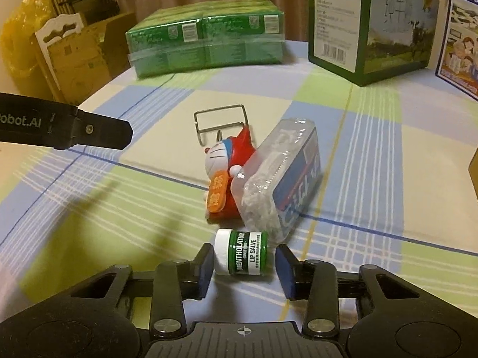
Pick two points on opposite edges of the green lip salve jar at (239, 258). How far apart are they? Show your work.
Real span ≈ 2.7 cm
Endpoints: (238, 274), (241, 231)
Apparent span = √((241 - 238)² + (274 - 231)²) = 43 px
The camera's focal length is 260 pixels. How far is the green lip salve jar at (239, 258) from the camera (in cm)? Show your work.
Depth = focal length × real span / apparent span = 260 × 2.7 / 43 = 16.3 cm
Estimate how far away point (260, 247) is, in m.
0.152
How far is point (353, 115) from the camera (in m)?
0.302
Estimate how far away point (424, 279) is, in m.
0.154
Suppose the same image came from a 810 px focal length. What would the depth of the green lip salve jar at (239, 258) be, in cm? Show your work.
Depth = focal length × real span / apparent span = 810 × 2.7 / 43 = 50.9 cm
